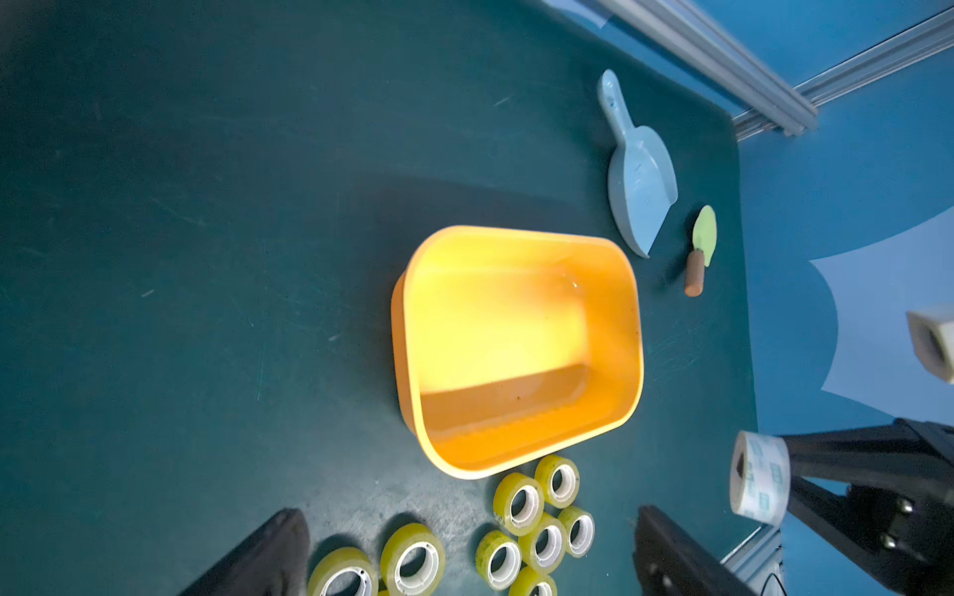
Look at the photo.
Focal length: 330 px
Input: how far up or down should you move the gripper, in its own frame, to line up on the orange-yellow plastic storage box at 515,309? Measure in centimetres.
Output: down 5.6cm
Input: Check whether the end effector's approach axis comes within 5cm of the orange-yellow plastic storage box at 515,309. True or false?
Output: false
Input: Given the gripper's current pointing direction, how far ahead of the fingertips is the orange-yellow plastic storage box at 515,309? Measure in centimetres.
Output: 23.3cm
